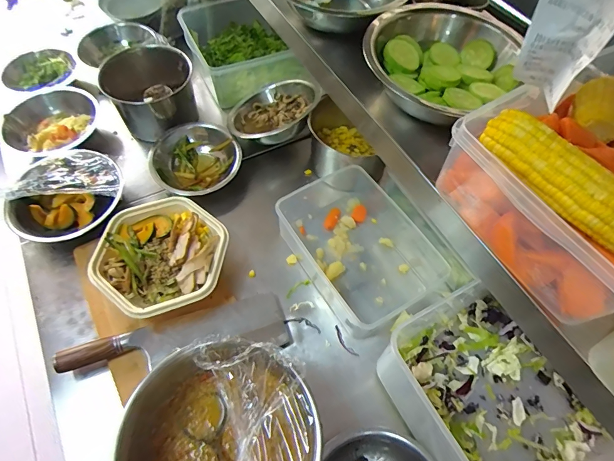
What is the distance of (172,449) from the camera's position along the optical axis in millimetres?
473

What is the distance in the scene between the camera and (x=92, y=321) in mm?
603

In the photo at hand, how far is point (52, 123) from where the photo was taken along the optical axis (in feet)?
2.497

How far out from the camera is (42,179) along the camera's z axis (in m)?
0.668

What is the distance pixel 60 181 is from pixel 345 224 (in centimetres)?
51.8

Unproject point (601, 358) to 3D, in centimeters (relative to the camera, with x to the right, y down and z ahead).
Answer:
(23.9, 10.4, 30.7)

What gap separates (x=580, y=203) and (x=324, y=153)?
505 millimetres

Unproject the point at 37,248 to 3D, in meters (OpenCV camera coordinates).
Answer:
(-0.464, 0.032, 0.653)

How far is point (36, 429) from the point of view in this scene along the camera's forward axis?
122.3cm

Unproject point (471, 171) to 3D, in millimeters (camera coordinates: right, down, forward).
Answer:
(147, -53, 339)

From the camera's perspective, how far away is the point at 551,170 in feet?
1.010

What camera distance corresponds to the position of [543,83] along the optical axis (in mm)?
296

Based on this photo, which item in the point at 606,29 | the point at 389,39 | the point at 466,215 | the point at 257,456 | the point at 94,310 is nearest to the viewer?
the point at 606,29

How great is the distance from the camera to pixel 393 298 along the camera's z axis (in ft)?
2.101

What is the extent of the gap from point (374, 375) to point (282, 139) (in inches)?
18.69

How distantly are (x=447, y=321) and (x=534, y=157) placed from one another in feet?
1.234

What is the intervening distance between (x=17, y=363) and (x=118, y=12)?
1184 mm

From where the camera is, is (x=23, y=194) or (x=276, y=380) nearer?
(x=276, y=380)

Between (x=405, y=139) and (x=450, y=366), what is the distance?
1.161 feet

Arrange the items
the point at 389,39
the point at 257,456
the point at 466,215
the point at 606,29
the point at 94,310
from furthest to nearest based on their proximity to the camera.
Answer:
the point at 94,310 > the point at 389,39 > the point at 257,456 > the point at 466,215 > the point at 606,29

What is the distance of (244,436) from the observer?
42.4cm

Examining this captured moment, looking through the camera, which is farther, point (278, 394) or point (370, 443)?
point (370, 443)
